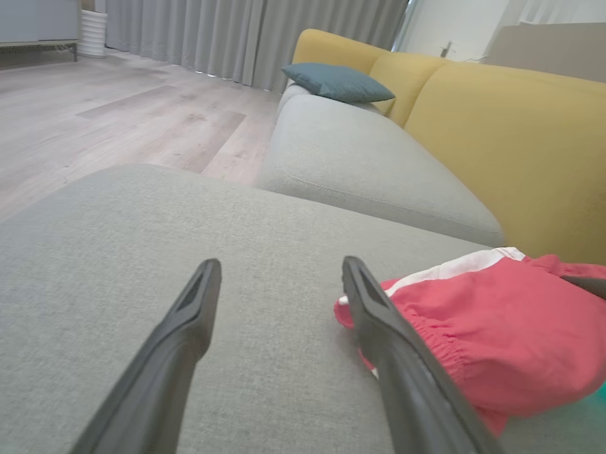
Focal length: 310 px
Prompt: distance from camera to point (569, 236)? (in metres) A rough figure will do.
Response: 0.65 metres

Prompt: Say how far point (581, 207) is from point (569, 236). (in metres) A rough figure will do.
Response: 0.06 metres

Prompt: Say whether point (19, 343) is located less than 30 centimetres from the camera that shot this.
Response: yep

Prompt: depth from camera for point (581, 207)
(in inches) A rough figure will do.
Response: 25 inches

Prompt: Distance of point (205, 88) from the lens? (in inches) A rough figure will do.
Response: 109 inches

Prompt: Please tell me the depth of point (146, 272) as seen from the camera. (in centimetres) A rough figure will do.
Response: 25 centimetres

